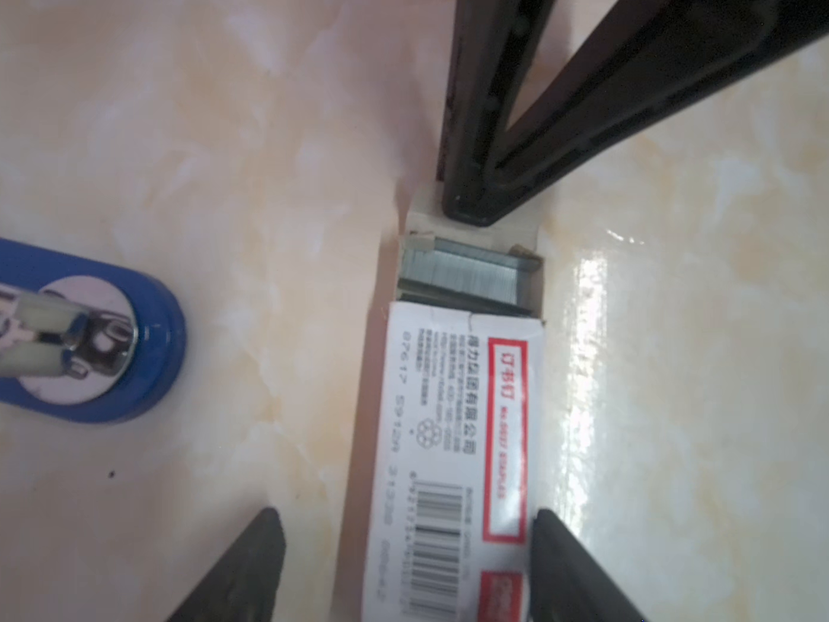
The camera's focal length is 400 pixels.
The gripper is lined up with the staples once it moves 2 cm to the right and 4 cm up.
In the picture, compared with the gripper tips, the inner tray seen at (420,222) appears higher.
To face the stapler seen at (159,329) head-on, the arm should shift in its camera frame up.
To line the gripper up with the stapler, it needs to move 6 cm to the left.
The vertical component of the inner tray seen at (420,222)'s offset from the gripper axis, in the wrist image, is 6 cm up.
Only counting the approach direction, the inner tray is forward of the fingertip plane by 5 cm.
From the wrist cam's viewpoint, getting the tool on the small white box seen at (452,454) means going up.
